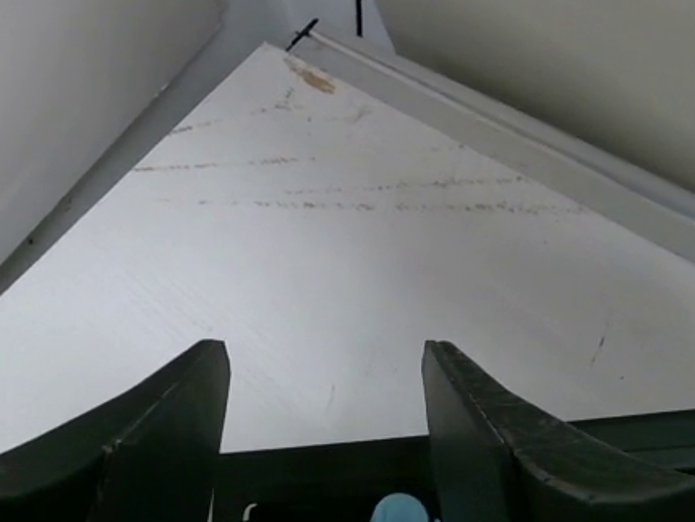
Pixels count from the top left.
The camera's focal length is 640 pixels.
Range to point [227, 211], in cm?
38.3 cm.
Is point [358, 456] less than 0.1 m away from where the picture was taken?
No.
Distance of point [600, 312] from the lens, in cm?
31.3 cm.
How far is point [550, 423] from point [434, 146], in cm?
30.2 cm.
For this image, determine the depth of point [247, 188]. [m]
0.389 m.
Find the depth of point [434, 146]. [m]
0.379 m.
